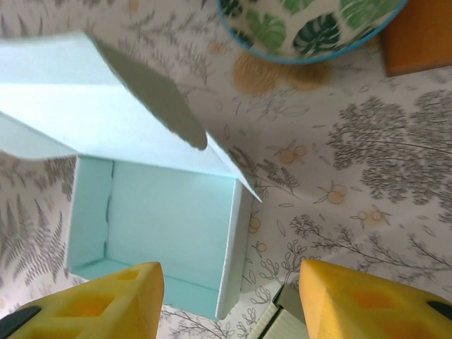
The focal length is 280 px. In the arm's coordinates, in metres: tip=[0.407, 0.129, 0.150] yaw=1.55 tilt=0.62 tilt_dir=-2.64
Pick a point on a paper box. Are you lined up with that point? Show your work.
Paper box: at (162, 195)
Going straight down, the gripper lands at: (285, 227)
Gap right in the picture ≈ -0.113 m
Gap up in the picture ≈ 0.027 m
Picture right, in the arm's axes = (cos(yaw), sin(yaw)) = (cos(1.55), sin(1.55)) = (0.021, 1.000)
Picture up, in the arm's axes = (-sin(yaw), cos(yaw)) = (-1.000, 0.021)
Move = gap right × picture right + gap up × picture up = -0.113 × (0.021, 1.000) + 0.027 × (-1.000, 0.021) = (-0.029, -0.112) m
Target = tip + move = (0.407, 0.129) + (-0.029, -0.112) = (0.378, 0.017) m
Distance to move = √((-0.029)² + (-0.112)²) = 0.116 m
Lined up (within 0.02 m)? 0.116 ≥ 0.02, so no
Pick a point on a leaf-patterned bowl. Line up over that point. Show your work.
Leaf-patterned bowl: at (281, 31)
Going straight down, the gripper lands at: (285, 227)
Gap right in the picture ≈ 0.005 m
Gap up in the picture ≈ 0.154 m
Picture right, in the arm's axes = (cos(yaw), sin(yaw)) = (cos(1.55), sin(1.55)) = (0.021, 1.000)
Picture up, in the arm's axes = (-sin(yaw), cos(yaw)) = (-1.000, 0.021)
Move = gap right × picture right + gap up × picture up = 0.005 × (0.021, 1.000) + 0.154 × (-1.000, 0.021) = (-0.154, 0.008) m
Target = tip + move = (0.407, 0.129) + (-0.154, 0.008) = (0.253, 0.137) m
Distance to move = √((-0.154)² + 0.008²) = 0.154 m
Lined up before moving (within 0.02 m)? 0.154 ≥ 0.02, so no
